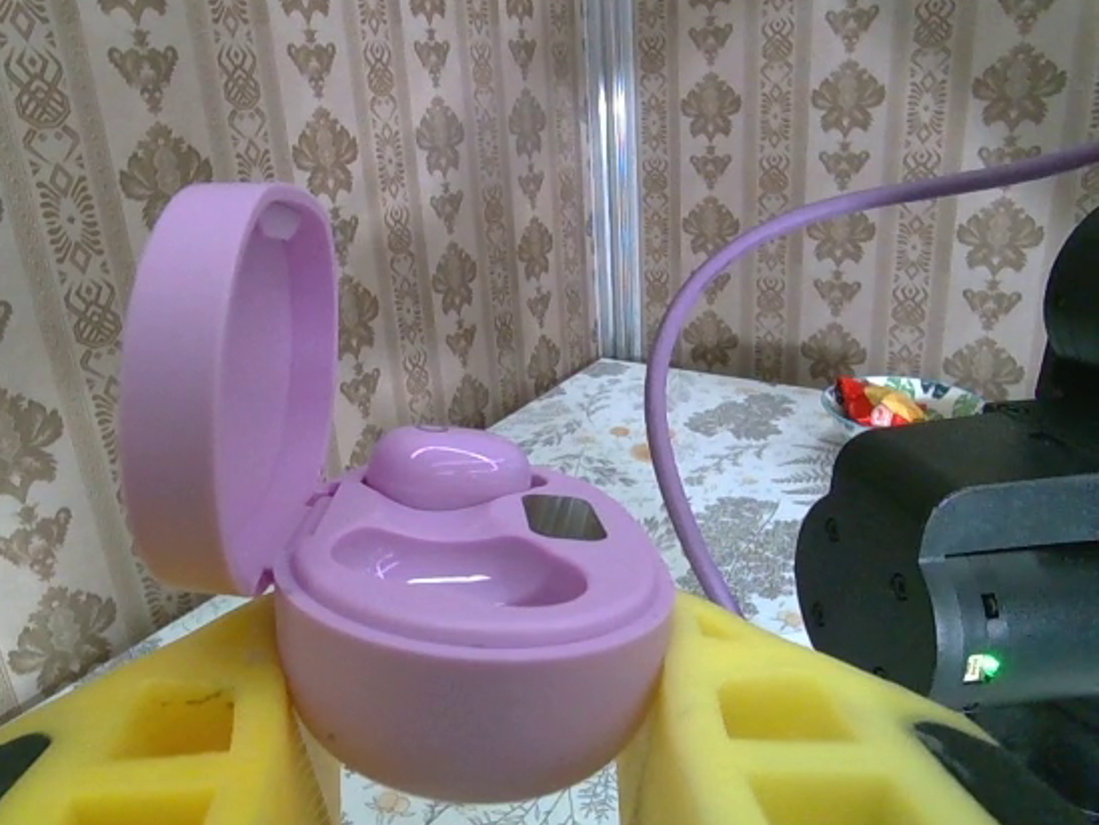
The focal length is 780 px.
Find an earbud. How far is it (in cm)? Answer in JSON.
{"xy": [433, 469], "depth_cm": 9.1}
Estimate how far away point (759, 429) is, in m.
0.747
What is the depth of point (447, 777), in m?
0.064
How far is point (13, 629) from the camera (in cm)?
47.5
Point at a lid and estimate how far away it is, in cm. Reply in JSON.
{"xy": [229, 289], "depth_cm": 5.9}
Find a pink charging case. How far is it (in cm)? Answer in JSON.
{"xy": [473, 603], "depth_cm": 6.4}
